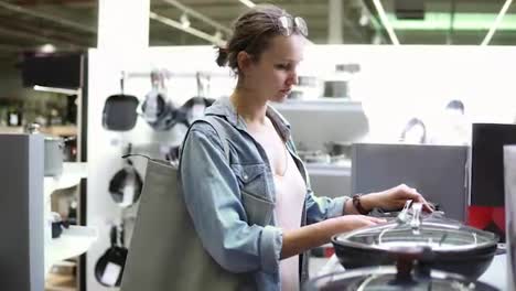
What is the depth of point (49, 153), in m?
1.937
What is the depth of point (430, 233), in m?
0.806
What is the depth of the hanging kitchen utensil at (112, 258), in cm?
360.2
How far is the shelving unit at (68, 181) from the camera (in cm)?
209.8
